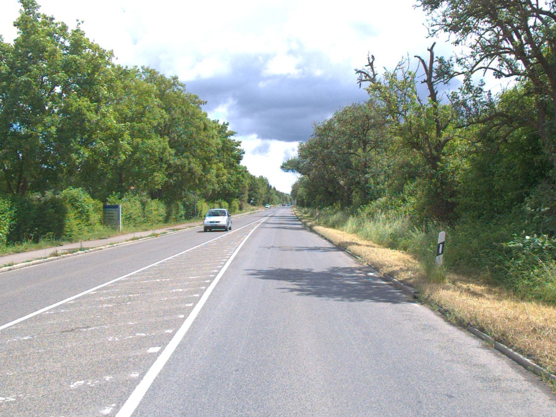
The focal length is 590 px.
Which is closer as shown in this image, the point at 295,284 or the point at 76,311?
the point at 76,311

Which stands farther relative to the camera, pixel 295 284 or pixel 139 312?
pixel 295 284

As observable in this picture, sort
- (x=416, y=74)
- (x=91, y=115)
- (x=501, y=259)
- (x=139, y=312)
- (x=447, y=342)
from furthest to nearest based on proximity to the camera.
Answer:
(x=91, y=115), (x=416, y=74), (x=501, y=259), (x=139, y=312), (x=447, y=342)

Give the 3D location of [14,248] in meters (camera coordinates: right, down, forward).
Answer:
(-9.73, 1.41, 21.96)

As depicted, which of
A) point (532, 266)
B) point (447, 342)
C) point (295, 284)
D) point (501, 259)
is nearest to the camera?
point (447, 342)

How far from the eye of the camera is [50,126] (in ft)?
79.9

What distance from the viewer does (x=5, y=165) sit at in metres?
24.2

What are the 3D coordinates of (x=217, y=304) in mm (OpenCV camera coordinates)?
(-963, 1462, 9413)

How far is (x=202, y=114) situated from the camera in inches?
2461

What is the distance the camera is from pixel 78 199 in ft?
106

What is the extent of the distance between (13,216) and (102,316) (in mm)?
17892

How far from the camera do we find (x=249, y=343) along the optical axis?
267 inches

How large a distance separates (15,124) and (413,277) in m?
18.9

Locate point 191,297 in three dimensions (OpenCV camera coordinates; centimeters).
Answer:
(-149, 146, 1019)

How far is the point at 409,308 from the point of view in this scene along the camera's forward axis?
369 inches

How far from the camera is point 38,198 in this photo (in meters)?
30.0

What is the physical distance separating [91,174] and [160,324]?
2254 centimetres

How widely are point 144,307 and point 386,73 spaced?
15500 mm

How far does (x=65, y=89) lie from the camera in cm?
2789

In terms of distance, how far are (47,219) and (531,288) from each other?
74.6 feet

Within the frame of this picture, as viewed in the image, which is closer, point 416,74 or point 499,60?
point 499,60

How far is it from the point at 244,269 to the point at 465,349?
8.94m

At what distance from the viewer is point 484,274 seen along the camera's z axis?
12822 millimetres
